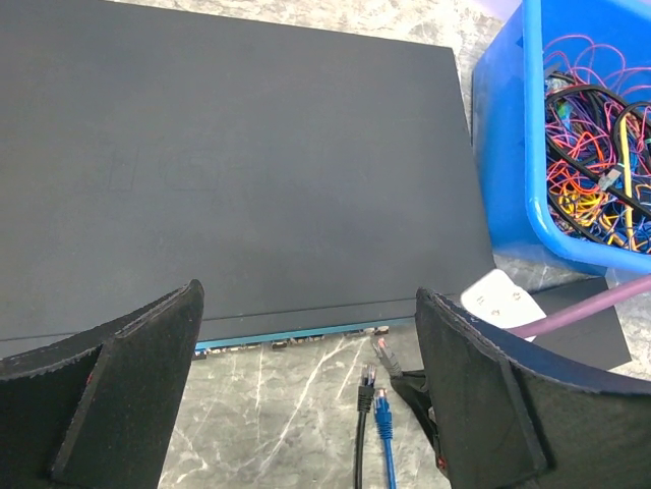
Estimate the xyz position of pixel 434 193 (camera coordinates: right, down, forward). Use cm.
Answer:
(10.8, -5.3, 39.0)

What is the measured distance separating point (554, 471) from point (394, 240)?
12.05 inches

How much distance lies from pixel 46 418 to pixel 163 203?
26.3 centimetres

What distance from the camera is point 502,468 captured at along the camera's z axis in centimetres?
7.7

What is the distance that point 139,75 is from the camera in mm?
325

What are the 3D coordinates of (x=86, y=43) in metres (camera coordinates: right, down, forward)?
(-0.191, -0.164, 0.318)

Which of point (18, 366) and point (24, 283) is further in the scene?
point (24, 283)

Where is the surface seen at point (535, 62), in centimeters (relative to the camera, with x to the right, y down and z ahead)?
(19.0, -16.6, 35.5)

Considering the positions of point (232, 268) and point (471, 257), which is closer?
point (232, 268)

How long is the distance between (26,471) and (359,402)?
12.74 inches

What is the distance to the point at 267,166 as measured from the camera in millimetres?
342

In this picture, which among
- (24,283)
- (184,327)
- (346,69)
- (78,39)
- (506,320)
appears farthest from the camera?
(346,69)

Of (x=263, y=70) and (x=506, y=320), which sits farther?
(x=263, y=70)

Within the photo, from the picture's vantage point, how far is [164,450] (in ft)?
0.375

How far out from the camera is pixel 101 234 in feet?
0.955

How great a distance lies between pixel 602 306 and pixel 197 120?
309 millimetres

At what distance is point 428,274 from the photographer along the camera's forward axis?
369 mm

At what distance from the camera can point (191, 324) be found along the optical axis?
13.8 cm

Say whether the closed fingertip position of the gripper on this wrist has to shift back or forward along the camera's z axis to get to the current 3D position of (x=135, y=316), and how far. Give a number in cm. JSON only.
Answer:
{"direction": "back", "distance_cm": 4.0}

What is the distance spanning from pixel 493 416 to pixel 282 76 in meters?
0.351

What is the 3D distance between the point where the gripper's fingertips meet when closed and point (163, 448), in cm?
6.8

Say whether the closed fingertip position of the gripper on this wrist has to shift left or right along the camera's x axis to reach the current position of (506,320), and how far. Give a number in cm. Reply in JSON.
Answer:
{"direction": "right", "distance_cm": 11.2}

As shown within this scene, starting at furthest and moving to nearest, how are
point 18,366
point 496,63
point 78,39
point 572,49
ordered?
point 572,49
point 496,63
point 78,39
point 18,366

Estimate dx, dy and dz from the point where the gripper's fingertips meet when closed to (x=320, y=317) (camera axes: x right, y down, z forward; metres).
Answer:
(0.003, 0.040, 0.179)

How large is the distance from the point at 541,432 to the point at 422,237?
32.0cm

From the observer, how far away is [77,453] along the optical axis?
75mm

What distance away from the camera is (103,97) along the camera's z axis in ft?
1.026
